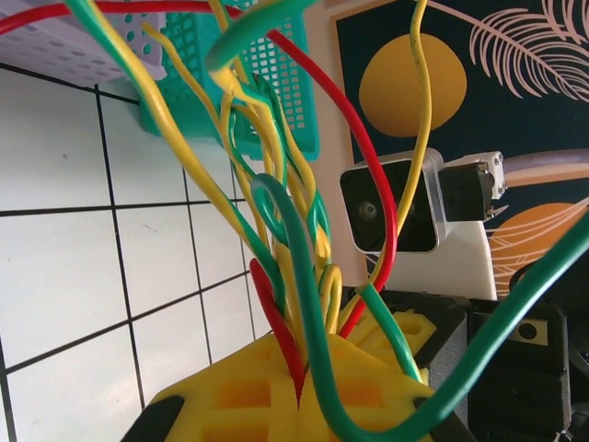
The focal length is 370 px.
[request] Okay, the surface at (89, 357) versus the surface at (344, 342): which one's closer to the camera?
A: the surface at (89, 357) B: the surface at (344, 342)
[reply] B
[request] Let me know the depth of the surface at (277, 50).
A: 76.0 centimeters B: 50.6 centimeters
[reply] B
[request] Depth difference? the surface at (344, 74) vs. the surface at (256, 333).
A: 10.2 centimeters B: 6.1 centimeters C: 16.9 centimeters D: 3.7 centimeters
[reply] C
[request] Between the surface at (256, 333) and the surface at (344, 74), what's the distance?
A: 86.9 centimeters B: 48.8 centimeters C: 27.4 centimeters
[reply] B
